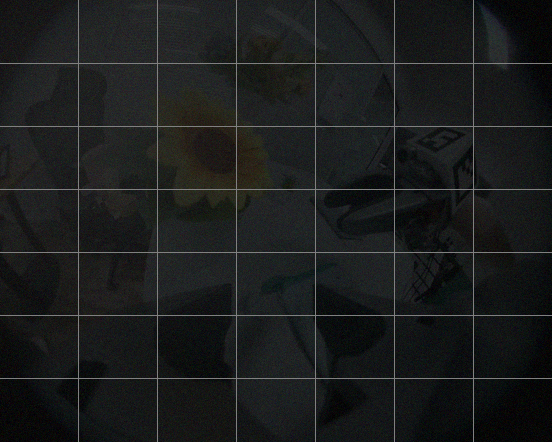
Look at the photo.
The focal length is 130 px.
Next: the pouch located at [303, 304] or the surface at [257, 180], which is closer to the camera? The surface at [257, 180].
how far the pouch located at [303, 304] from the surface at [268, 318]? Approx. 4.7 centimetres.
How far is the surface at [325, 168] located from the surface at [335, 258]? Approx. 144.2 centimetres.
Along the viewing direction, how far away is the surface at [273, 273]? Approx. 18.9 centimetres.
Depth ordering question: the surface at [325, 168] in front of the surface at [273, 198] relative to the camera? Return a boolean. False
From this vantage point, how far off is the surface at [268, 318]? Approx. 13.6 centimetres.
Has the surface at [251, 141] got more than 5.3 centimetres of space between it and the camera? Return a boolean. True
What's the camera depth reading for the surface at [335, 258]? Approx. 27.5 centimetres.
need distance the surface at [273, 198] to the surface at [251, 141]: Approx. 28.7 centimetres.
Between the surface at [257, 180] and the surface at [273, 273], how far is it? Approx. 14.6 centimetres.
